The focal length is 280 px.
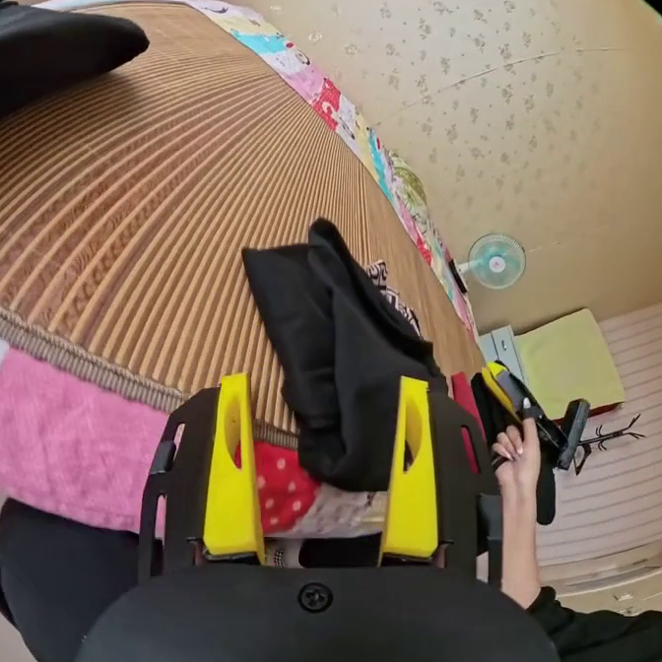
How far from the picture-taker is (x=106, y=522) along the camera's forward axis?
0.330ft

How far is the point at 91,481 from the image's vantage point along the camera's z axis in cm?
9.8

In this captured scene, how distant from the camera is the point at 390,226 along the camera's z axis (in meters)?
0.771

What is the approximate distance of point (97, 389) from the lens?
0.379ft

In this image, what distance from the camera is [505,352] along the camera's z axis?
7.511 ft

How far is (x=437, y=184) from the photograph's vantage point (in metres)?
1.544

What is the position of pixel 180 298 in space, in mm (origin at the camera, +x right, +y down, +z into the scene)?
(-105, -25, 180)

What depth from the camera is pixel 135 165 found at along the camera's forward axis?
18.1cm

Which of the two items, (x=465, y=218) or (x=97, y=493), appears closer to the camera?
(x=97, y=493)

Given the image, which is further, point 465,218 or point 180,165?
point 465,218

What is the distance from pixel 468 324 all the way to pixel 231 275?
58.81 inches

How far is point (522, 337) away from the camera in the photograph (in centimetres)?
237.0

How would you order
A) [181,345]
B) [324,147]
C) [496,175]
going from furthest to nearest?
[496,175]
[324,147]
[181,345]

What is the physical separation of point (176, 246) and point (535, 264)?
245.2 cm

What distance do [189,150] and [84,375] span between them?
0.248m

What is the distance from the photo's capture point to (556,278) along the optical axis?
1.902m

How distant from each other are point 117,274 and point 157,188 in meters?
0.096

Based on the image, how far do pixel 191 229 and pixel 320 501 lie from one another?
0.845 feet

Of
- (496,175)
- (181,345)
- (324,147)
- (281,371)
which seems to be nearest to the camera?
(181,345)

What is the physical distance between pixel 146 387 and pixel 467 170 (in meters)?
1.893

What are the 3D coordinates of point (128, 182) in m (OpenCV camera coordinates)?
(-0.157, -0.125, 0.172)

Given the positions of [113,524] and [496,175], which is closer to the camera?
[113,524]

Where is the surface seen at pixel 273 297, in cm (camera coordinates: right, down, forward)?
(-4.8, -2.8, 22.9)
